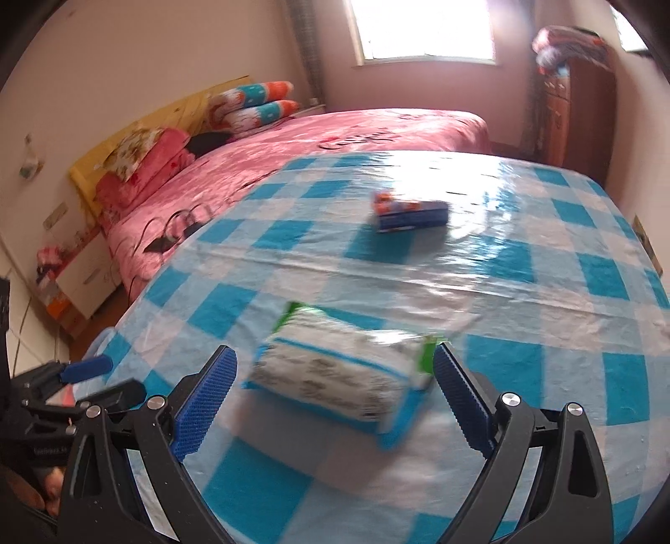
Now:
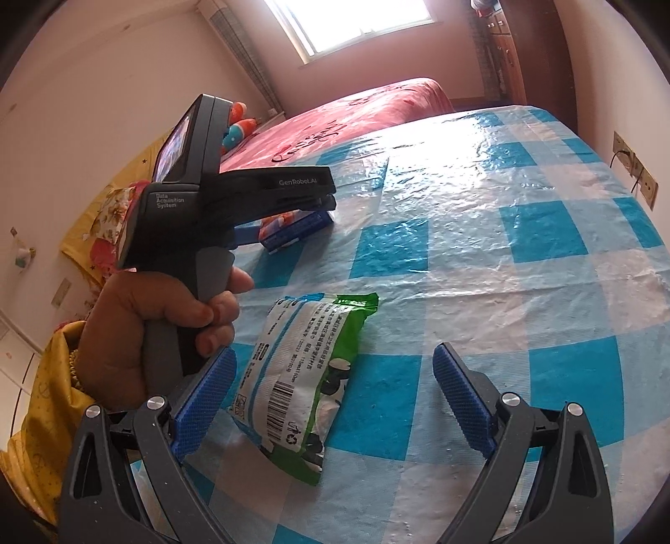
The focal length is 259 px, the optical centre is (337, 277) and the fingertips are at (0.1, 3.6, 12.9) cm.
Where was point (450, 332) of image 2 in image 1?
[558, 331]
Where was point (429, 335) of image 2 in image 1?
[545, 331]
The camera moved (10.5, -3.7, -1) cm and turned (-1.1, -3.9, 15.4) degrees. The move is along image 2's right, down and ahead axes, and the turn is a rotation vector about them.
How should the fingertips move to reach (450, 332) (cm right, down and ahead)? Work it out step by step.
In image 1: (558, 331)
Lens distortion: too large to triangulate
Depth ≈ 12.6 cm
Right of the camera ≈ 6.0 cm
Down from the camera ≈ 3.0 cm
Offset = (right, down, depth) − fingertips = (6.0, 3.0, 12.6) − (0.1, 3.6, 12.9) = (5.9, -0.6, -0.3) cm
Between the fingers? no
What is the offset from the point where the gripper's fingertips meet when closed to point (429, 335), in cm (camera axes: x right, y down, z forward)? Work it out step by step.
In image 1: (545, 331)
Lens distortion: too large to triangulate
Depth ≈ 13.1 cm
Right of the camera ≈ 4.9 cm
Down from the camera ≈ 3.1 cm
Offset = (right, down, depth) − fingertips = (4.9, 3.1, 13.1) − (0.1, 3.6, 12.9) = (4.8, -0.5, 0.2) cm
Between the fingers? maybe
